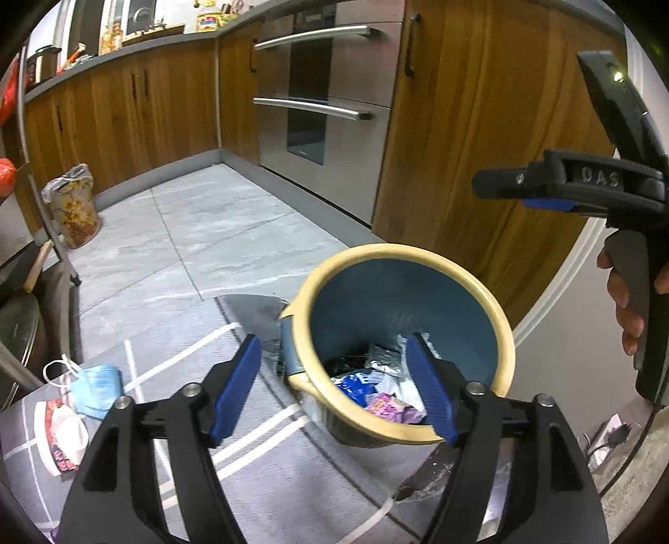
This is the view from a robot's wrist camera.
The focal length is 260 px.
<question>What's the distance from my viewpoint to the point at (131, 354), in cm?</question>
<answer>Approximately 21.9 centimetres.</answer>
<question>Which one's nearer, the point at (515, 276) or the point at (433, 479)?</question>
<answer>The point at (433, 479).</answer>
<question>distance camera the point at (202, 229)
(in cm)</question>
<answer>Approximately 79.3 centimetres.</answer>
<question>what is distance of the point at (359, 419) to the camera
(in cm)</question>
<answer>Approximately 17.7 centimetres.</answer>
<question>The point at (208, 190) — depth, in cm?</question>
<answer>Approximately 102.0 centimetres.</answer>
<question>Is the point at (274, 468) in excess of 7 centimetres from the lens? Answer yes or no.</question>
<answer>Yes.</answer>
